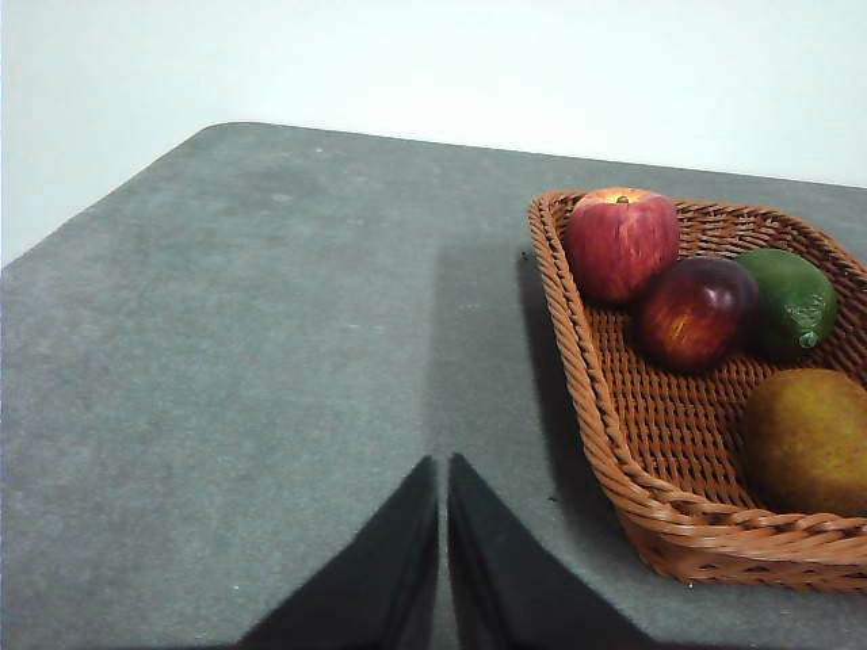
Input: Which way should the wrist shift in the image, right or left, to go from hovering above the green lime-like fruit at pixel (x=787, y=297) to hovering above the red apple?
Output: left
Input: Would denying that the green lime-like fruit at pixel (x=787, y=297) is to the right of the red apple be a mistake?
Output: yes
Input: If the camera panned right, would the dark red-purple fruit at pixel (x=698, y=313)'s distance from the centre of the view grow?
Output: no
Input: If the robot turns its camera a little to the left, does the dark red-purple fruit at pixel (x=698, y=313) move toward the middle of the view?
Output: no
